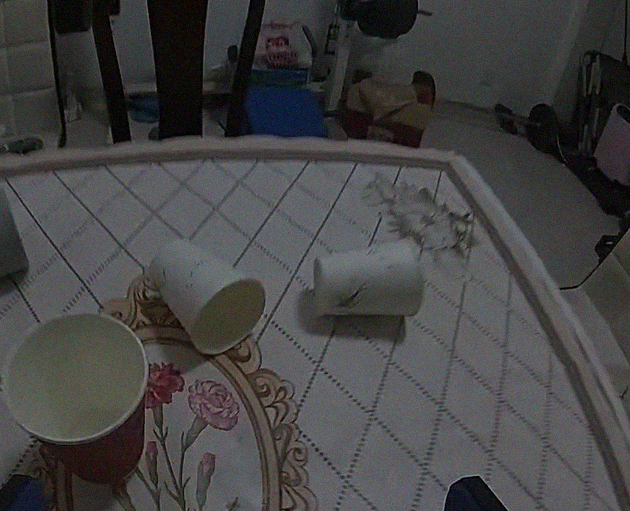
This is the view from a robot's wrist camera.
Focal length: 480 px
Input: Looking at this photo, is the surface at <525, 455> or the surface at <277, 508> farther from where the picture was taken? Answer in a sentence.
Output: The surface at <525, 455> is farther.
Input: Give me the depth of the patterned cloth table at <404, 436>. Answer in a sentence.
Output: The patterned cloth table at <404, 436> sits about 0.365 m away.
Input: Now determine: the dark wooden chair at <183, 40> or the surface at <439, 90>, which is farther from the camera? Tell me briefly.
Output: The surface at <439, 90>.
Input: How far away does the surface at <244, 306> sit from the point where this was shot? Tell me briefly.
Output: About 0.380 m from the camera.
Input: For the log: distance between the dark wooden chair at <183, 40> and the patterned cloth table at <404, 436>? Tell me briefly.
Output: Approximately 1.054 m.
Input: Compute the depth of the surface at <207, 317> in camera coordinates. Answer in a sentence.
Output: I'd estimate 0.356 m.
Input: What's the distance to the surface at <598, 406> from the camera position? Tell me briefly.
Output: About 0.429 m.
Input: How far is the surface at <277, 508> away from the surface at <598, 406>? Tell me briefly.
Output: Best guess: 0.355 m.
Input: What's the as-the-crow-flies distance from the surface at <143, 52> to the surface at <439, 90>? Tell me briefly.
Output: Roughly 1.622 m.
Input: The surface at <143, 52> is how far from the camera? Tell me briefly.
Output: About 2.059 m from the camera.
